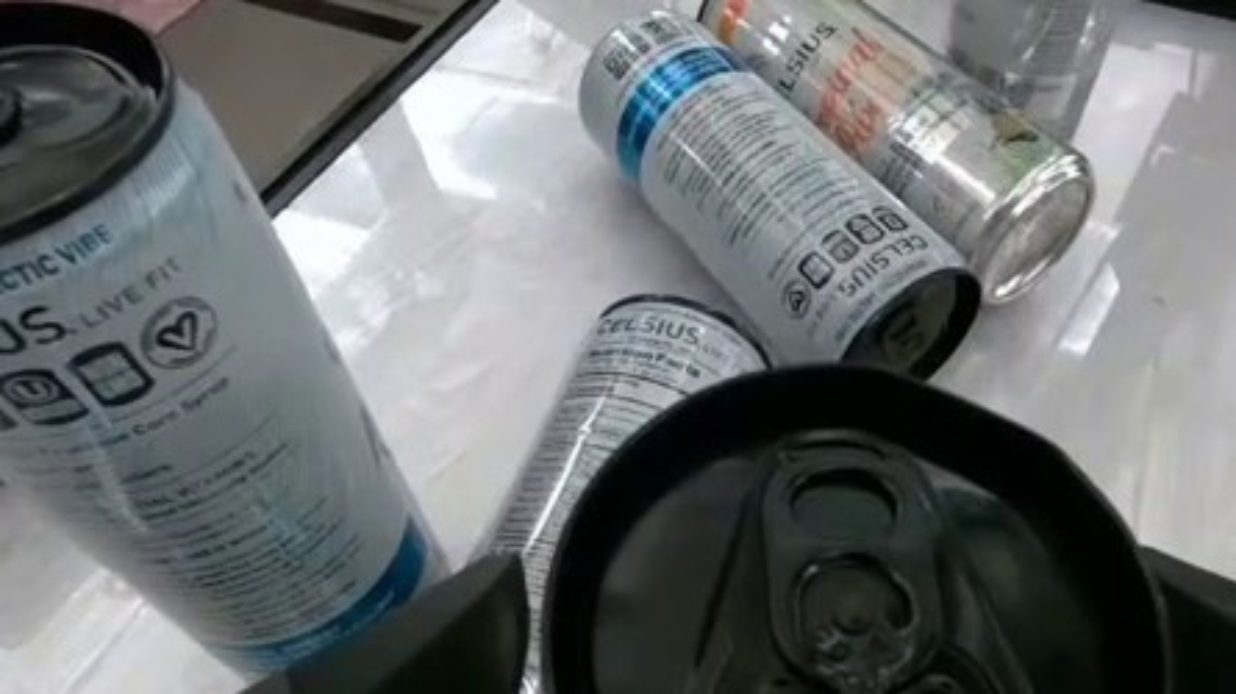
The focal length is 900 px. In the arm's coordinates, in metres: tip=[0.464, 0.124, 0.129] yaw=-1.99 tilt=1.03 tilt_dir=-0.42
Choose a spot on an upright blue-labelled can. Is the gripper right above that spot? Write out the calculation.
Upright blue-labelled can: pixel (109, 370)
Where the gripper would land: (817, 603)
Gap right in the image ≈ -0.095 m
Gap up in the image ≈ 0.030 m
Image right, in the arm's axes = (cos(yaw), sin(yaw)) = (cos(-1.99), sin(-1.99)) = (-0.407, -0.913)
Image up, in the arm's axes = (-sin(yaw), cos(yaw)) = (0.913, -0.407)
Move = gap right × image right + gap up × image up = -0.095 × (-0.407, -0.913) + 0.030 × (0.913, -0.407) = (0.066, 0.075) m
New position = tip + move = (0.464, 0.124) + (0.066, 0.075) = (0.530, 0.199) m
Length of the move = √(0.066² + 0.075²) = 0.100 m
Lined up (within 0.02 m)? 0.100 ≥ 0.02, so no
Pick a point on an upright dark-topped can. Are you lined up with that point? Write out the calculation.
Upright dark-topped can: pixel (848, 637)
Where the gripper would land: (817, 603)
Gap right in the image ≈ -0.001 m
Gap up in the image ≈ -0.018 m
Image right, in the arm's axes = (cos(yaw), sin(yaw)) = (cos(-1.99), sin(-1.99)) = (-0.407, -0.913)
Image up, in the arm's axes = (-sin(yaw), cos(yaw)) = (0.913, -0.407)
Move = gap right × image right + gap up × image up = -0.001 × (-0.407, -0.913) + (-0.018) × (0.913, -0.407) = (-0.016, 0.008) m
New position = tip + move = (0.464, 0.124) + (-0.016, 0.008) = (0.448, 0.132) m
Length of the move = √((-0.016)² + 0.008²) = 0.018 m
Lined up (within 0.02 m)? 0.018 < 0.02, so yes
